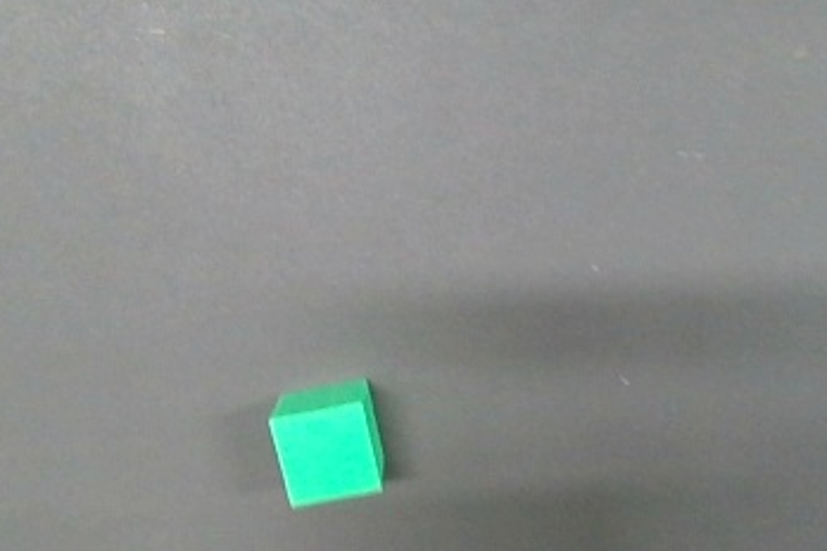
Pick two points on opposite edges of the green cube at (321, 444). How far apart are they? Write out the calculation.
Physical size ≈ 3.8 cm
Edges: (277, 453), (378, 434)
Size in the image = √((378 - 277)² + (453 - 434)²) = 103 px
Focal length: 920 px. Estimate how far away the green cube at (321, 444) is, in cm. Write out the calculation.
Depth = focal length × physical size / size in the image = 920 × 3.8 / 103 = 33.9 cm
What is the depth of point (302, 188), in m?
0.346
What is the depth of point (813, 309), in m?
0.361
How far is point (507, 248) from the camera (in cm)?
35.3
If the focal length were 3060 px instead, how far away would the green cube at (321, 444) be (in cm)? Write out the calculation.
Depth = focal length × physical size / size in the image = 3060 × 3.8 / 103 = 112.9 cm
